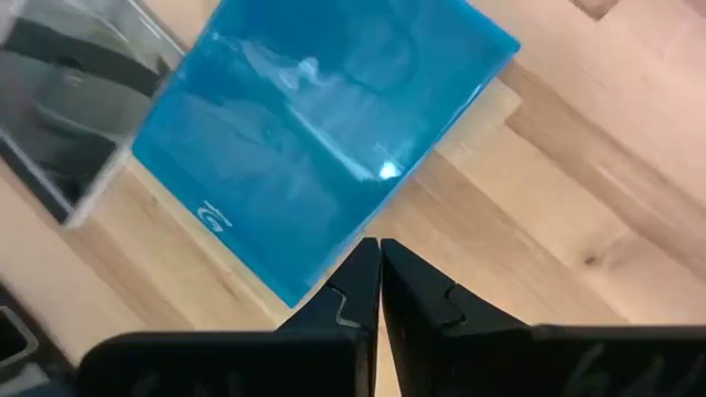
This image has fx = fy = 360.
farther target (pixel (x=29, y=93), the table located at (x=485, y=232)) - pixel (x=29, y=93)
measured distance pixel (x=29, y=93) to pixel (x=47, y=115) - 0.02 metres
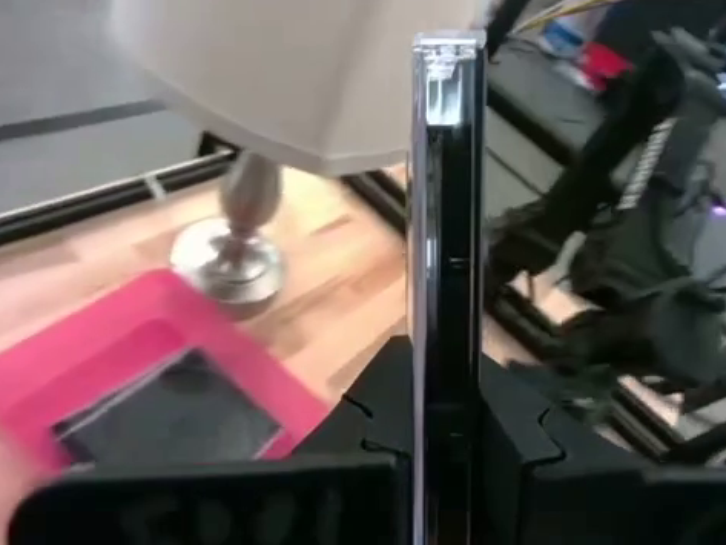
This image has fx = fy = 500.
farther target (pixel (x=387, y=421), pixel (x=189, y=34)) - pixel (x=189, y=34)
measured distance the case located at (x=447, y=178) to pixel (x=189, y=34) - 0.28 metres
